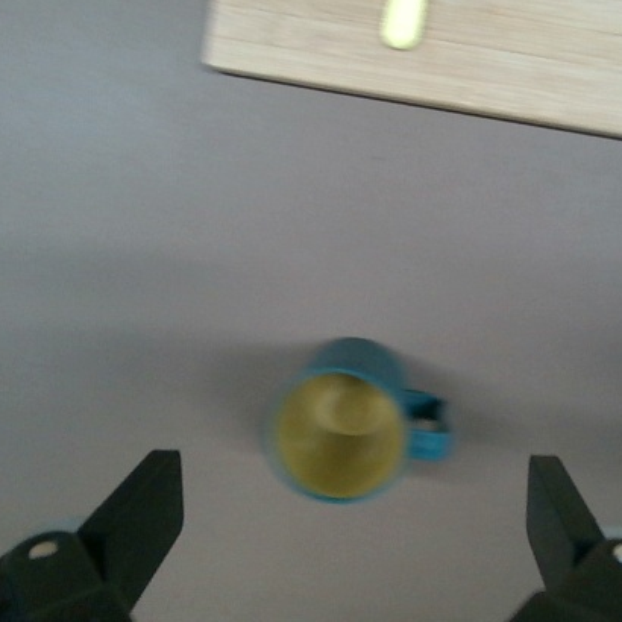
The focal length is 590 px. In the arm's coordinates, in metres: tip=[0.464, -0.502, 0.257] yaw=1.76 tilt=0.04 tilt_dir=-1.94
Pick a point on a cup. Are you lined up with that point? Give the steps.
Cup: pixel (345, 419)
Where the gripper would land: (393, 325)
Gap right in the image ≈ -0.036 m
Gap up in the image ≈ -0.067 m
Image right, in the arm's axes = (cos(yaw), sin(yaw)) = (cos(1.76), sin(1.76)) = (-0.188, 0.982)
Image up, in the arm's axes = (-sin(yaw), cos(yaw)) = (-0.982, -0.188)
Move = gap right * image right + gap up * image up = -0.036 * (-0.188, 0.982) + (-0.067) * (-0.982, -0.188) = (0.073, -0.023) m
Target = tip + move = (0.464, -0.502) + (0.073, -0.023) = (0.537, -0.525) m
Distance to move = sqrt(0.073^2 + (-0.023)^2) = 0.077 m
Lined up (within 0.02 m)? 0.077 >= 0.02, so no
